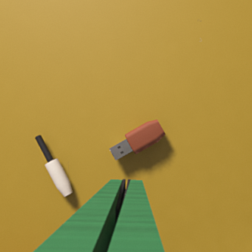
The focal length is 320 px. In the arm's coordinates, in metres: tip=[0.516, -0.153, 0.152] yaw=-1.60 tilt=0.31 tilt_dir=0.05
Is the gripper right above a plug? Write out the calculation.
Plug: pixel (139, 139)
Spot straight below the gripper: (142, 171)
Error right in the image ≈ -0.003 m
Error up in the image ≈ 0.020 m
Image right, in the arm's axes = (cos(yaw), sin(yaw)) = (cos(-1.60), sin(-1.60)) = (-0.029, -1.000)
Image up, in the arm's axes = (-sin(yaw), cos(yaw)) = (1.000, -0.029)
Move = error right × image right + error up × image up = -0.003 × (-0.029, -1.000) + 0.020 × (1.000, -0.029) = (0.020, 0.002) m
Goal = tip + move = (0.516, -0.153) + (0.020, 0.002) = (0.536, -0.151) m
Distance to move = √(0.020² + 0.002²) = 0.02010 m
Lined up (within 0.02 m)? 0.02010 ≥ 0.02, so no
